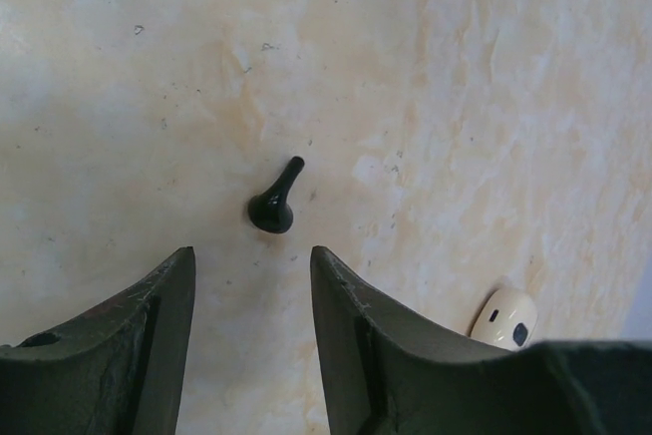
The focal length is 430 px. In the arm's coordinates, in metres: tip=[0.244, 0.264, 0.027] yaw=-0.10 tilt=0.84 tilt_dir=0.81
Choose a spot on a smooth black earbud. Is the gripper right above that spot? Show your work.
Smooth black earbud: at (270, 213)
Where the gripper would land: (229, 245)
Gap right in the image: about 0.016 m
Gap up in the image: about 0.012 m
Image right, in the arm's axes = (cos(yaw), sin(yaw)) = (cos(-0.10), sin(-0.10)) = (0.995, -0.100)
Image up, in the arm's axes = (-sin(yaw), cos(yaw)) = (0.100, 0.995)
Move = gap right * image right + gap up * image up = 0.016 * (0.995, -0.100) + 0.012 * (0.100, 0.995) = (0.017, 0.010) m
Goal = tip + move = (0.244, 0.264) + (0.017, 0.010) = (0.261, 0.274) m
Length of the move = sqrt(0.017^2 + 0.010^2) = 0.01972 m
Lined up (within 0.02 m)? 0.01972 < 0.02, so yes
